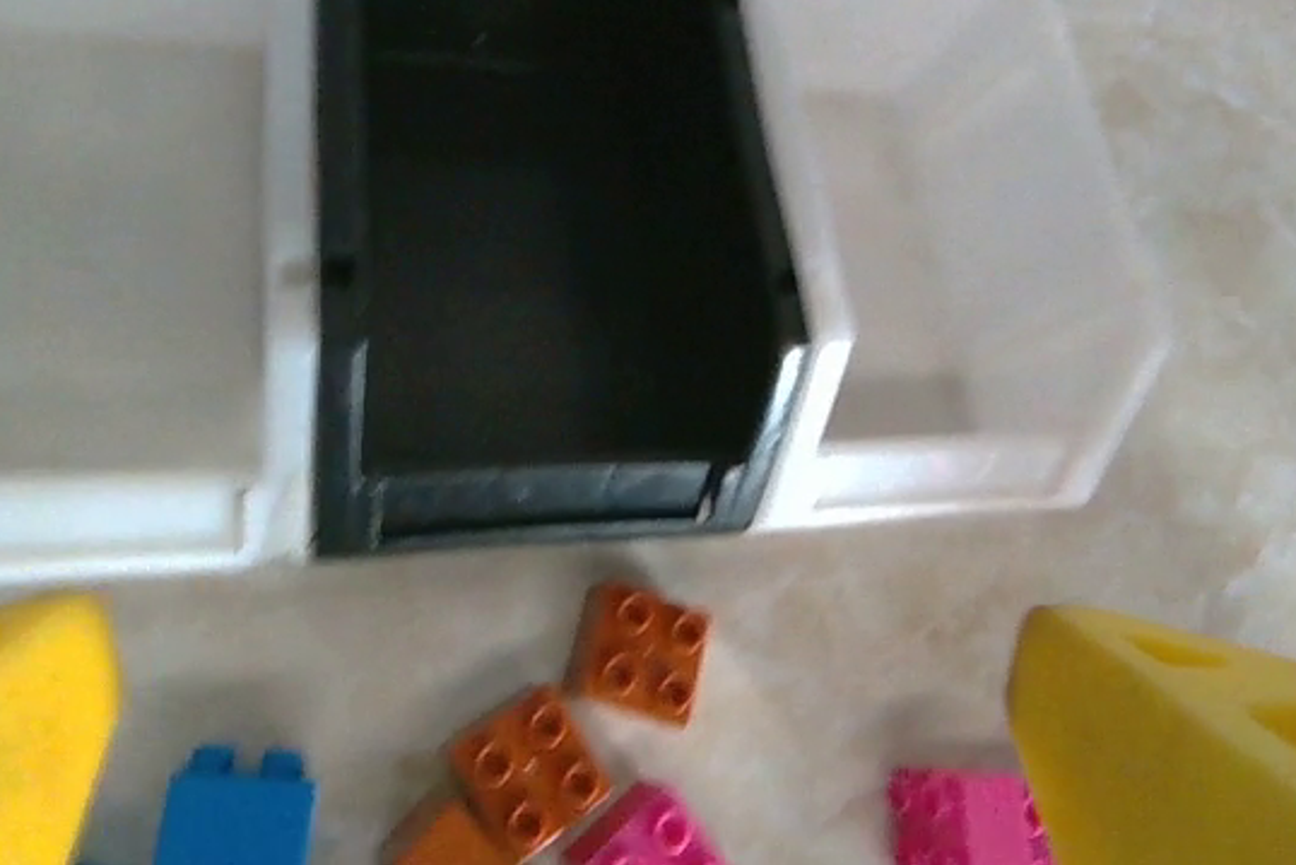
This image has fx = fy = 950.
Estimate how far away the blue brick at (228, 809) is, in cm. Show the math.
True span ≈ 3.2 cm
Opposite edges: (165, 809), (314, 809)
Span in pixels = 314 - 165 = 149 px
Distance from the camera = focal length · true span / span in pixels = 950 · 3.2 / 149 = 20.4 cm
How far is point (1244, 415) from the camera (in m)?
0.38
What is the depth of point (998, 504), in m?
0.29
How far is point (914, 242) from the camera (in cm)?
35.9
